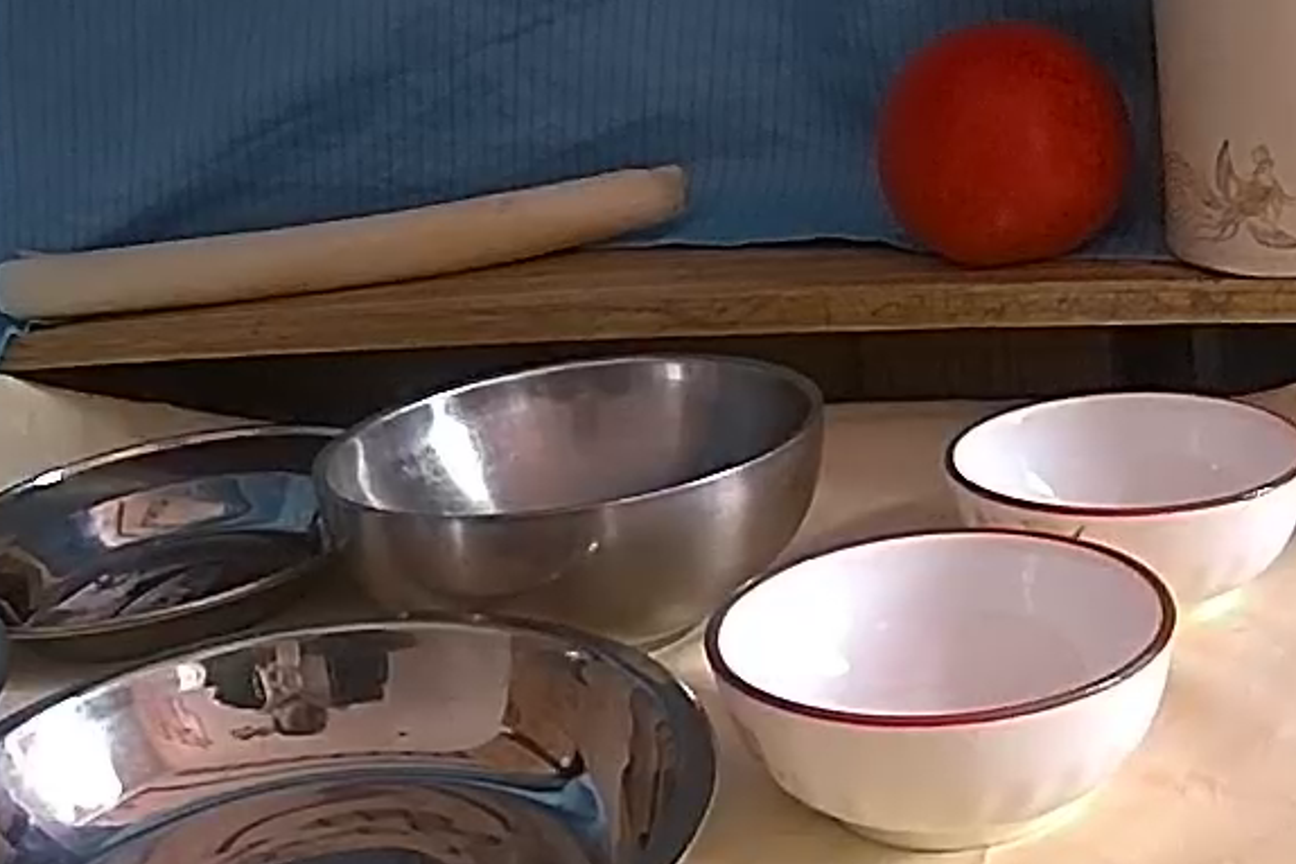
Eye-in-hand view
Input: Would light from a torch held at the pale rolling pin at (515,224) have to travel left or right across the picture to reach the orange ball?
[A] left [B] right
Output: [B]
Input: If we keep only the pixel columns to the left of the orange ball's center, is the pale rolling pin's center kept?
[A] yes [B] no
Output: [A]
